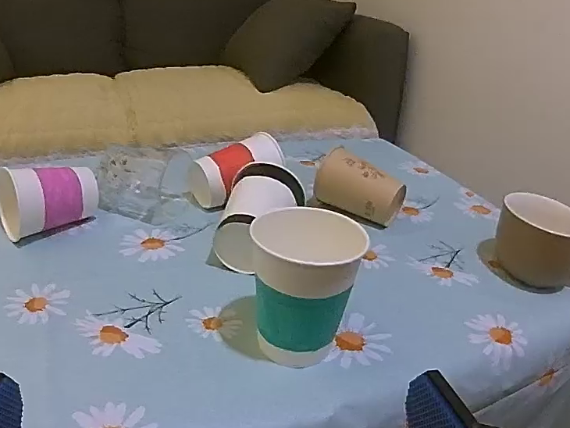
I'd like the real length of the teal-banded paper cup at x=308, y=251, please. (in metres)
about 0.104 metres
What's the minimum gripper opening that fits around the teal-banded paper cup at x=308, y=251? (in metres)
about 0.060 metres
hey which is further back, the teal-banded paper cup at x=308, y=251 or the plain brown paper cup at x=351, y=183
the plain brown paper cup
